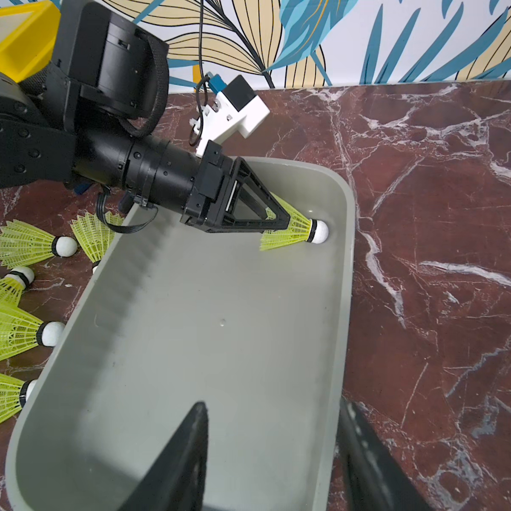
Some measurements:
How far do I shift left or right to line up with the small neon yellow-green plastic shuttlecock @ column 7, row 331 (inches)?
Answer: left by 11.4
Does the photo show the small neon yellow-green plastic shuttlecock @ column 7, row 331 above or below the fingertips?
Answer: above
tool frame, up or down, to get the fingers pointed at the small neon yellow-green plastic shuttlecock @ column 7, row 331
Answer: down
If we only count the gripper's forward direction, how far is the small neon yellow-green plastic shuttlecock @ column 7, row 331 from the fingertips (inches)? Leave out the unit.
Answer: 7.0
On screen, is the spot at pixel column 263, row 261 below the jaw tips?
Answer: no
